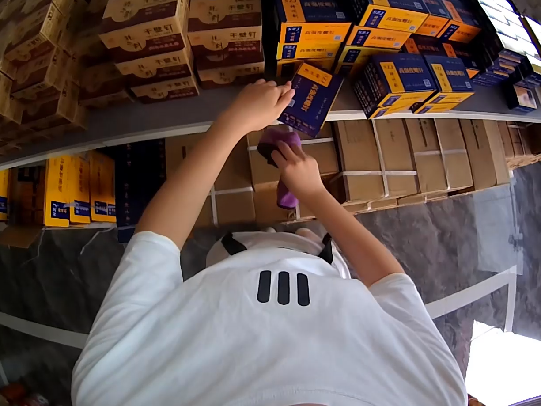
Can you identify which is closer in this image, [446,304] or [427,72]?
[427,72]

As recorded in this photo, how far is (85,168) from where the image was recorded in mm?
1120

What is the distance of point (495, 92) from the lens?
0.614 m

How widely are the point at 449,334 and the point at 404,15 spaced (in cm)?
225.2

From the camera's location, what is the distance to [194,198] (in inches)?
15.79

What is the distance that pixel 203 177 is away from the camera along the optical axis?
1.317ft

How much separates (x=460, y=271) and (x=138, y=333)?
217.8 cm

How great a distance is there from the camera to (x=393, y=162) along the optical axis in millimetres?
831

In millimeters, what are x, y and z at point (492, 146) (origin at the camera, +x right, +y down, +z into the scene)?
(976, -222, 873)

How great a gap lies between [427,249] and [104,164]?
2.100 metres

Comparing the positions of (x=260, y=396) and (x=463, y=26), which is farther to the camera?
(x=463, y=26)

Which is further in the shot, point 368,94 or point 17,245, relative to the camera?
point 17,245

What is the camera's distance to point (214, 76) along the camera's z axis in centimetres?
48.8

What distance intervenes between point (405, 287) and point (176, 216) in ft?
1.225

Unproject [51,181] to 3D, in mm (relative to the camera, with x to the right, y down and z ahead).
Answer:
(-891, -69, 834)

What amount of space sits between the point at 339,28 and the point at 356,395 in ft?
1.693

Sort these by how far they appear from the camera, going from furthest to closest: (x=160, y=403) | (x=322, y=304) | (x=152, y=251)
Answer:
(x=152, y=251)
(x=322, y=304)
(x=160, y=403)

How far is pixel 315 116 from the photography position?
480 millimetres

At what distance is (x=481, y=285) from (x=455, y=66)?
2086mm

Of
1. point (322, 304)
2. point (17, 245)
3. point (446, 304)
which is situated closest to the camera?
point (322, 304)

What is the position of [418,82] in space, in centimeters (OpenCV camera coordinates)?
(29.6, -23.3, 43.9)

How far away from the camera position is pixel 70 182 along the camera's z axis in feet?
3.227

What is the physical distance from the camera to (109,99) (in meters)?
0.492
